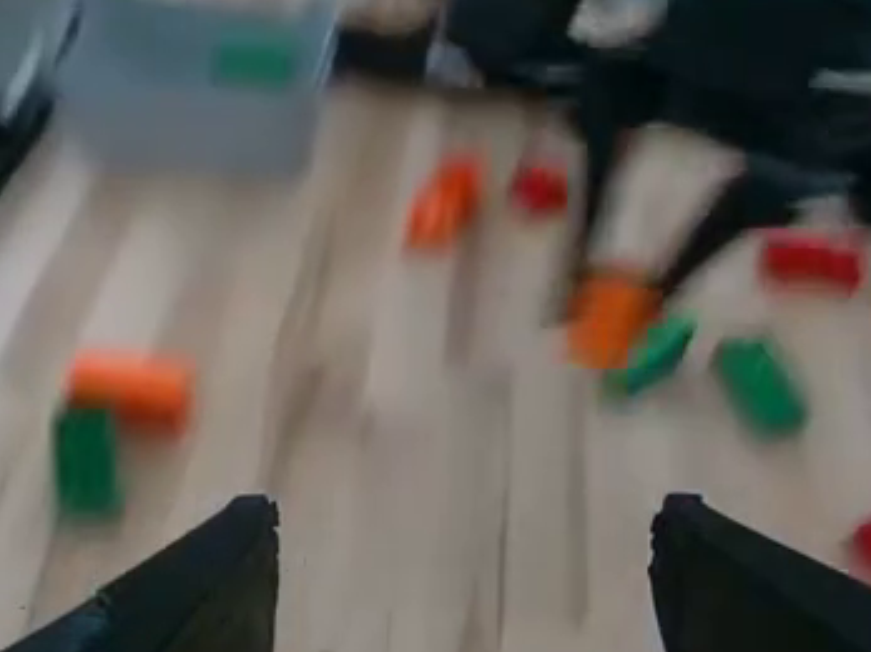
**Question:** In a horizontally flipped copy of this image, which side of the orange block at [131, 382] would the green block at [764, 392] be on, right or left?
**Answer:** Left

**Question:** If the green block at [764, 392] started tipping sideways toward the orange block at [131, 382], which side of the green block at [764, 392], left or right as the camera sees it, would need a brace?
**Answer:** Left

